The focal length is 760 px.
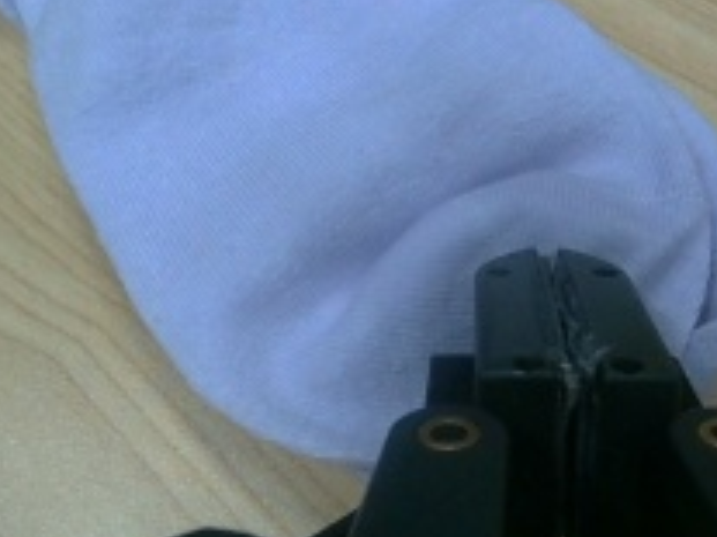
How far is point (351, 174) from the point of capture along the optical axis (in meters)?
0.10

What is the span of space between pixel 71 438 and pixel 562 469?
0.08m

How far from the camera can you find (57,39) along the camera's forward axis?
0.422 ft

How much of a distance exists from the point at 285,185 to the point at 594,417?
0.05 metres

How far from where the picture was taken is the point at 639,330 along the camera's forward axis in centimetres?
7.5

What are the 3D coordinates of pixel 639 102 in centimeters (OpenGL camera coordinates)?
(3.9, 2.3, -10.0)

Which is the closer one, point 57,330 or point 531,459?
point 531,459

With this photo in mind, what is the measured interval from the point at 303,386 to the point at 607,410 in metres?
0.04

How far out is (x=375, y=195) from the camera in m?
0.10

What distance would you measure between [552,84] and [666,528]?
62mm

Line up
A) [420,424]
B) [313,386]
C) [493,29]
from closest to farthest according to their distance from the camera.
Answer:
[420,424], [313,386], [493,29]

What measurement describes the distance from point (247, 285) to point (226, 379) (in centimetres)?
1.2

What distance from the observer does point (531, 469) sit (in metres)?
0.07

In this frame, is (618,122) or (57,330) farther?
(57,330)

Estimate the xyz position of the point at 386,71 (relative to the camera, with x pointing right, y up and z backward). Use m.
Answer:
(0.004, 0.029, -0.113)

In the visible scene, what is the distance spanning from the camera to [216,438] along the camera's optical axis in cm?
11.7

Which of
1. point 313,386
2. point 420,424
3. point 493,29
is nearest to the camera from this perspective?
point 420,424

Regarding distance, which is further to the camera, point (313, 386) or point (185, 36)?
point (185, 36)

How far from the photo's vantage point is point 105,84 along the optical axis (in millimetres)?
119

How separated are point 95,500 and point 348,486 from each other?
1.71 inches

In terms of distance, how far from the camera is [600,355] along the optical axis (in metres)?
0.07

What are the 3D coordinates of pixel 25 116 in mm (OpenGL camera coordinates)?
(-61, 28, -150)

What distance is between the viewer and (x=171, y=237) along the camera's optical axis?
103mm
